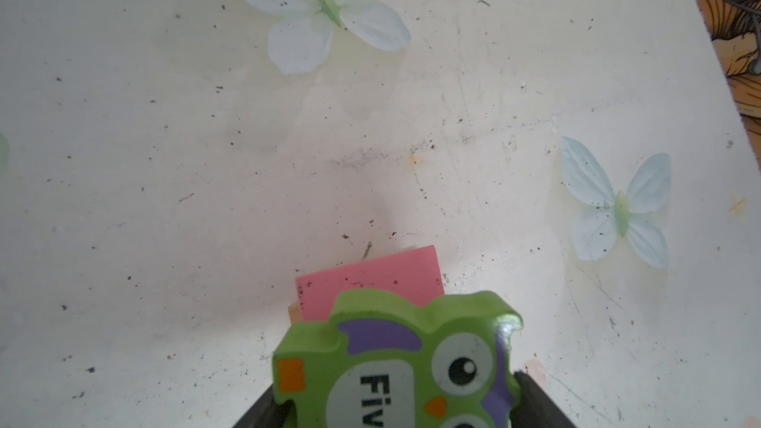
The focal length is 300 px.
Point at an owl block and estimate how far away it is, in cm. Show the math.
Pixel: (394, 377)
Opposite edges: (273, 392), (518, 397)
Size in pixels = sqrt((518 - 273)^2 + (397 - 392)^2) = 245 px
True size: about 6.8 cm
Distance = focal length * true size / size in pixels = 300 * 6.8 / 245 = 8.3 cm
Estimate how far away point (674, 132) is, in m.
0.241
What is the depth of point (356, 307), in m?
0.081
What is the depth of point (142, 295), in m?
0.140
